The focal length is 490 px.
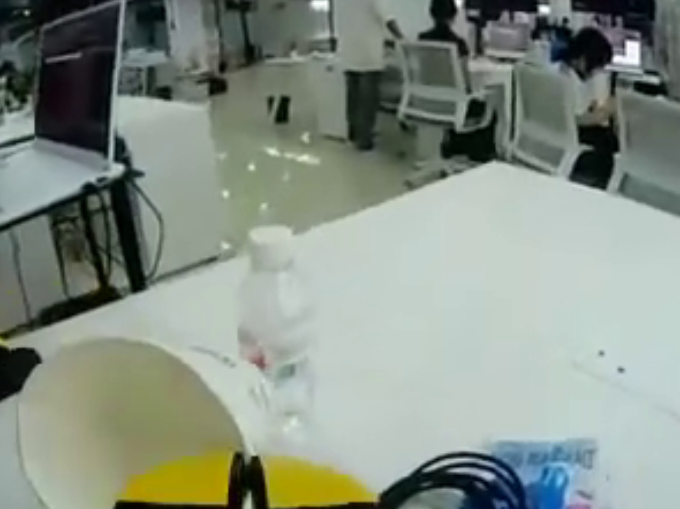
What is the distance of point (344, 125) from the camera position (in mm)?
4239

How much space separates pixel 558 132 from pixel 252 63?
4312 mm

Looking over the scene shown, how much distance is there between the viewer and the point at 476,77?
3.056m

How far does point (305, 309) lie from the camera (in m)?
0.364

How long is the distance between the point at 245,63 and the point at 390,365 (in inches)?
229.87

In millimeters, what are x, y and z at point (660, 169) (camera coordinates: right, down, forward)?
(1358, -333, 1691)

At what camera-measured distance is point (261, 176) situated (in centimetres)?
356.7

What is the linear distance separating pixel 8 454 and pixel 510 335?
528 millimetres

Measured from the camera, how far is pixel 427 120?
308.6 cm

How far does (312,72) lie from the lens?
14.251 feet

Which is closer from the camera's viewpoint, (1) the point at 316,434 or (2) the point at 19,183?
(1) the point at 316,434

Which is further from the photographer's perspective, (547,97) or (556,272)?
(547,97)

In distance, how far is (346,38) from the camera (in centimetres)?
348.7

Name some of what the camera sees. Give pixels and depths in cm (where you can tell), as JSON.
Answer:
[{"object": "bottle", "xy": [277, 318], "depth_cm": 34.5}, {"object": "cable", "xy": [469, 496]}, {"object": "cup", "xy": [127, 415], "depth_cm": 13.0}]

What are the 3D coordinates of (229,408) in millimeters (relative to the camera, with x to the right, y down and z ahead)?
(-28, 41, 121)

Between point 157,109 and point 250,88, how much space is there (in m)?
3.622

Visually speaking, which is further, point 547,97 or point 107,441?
point 547,97

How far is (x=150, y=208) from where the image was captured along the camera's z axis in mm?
1997
